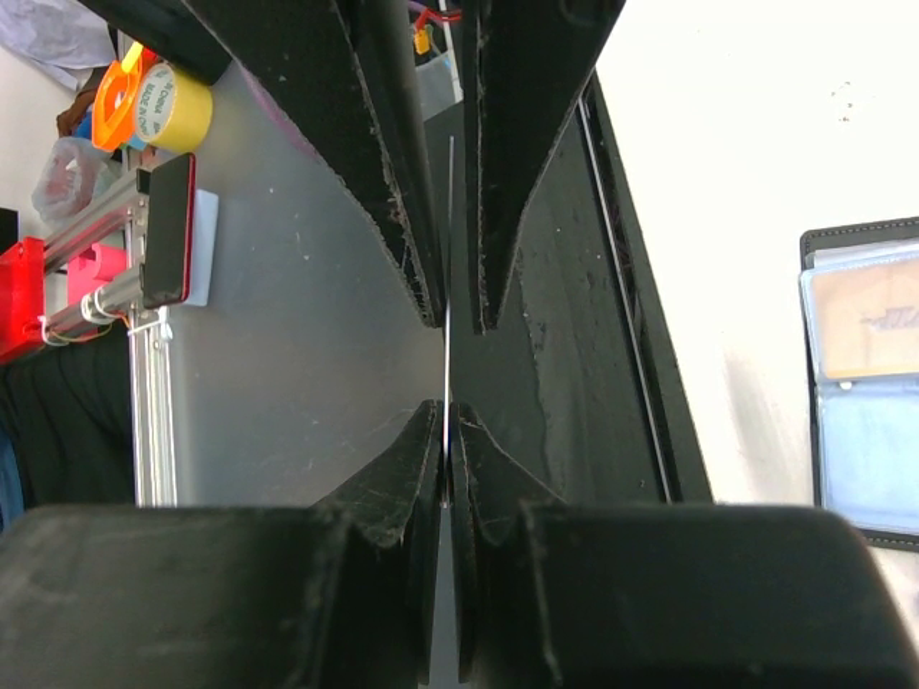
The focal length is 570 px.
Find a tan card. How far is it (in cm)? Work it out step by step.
Pixel: (866, 307)
Opposite edges: (864, 268), (874, 375)
Size in the image = sqrt((874 - 864)**2 + (375 - 268)**2) = 107 px
Real size ~ 5.3 cm
Distance = focal length * real size / size in the image = 570 * 5.3 / 107 = 28.2 cm
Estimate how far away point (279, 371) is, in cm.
52.5
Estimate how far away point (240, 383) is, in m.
0.556
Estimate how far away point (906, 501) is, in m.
0.259
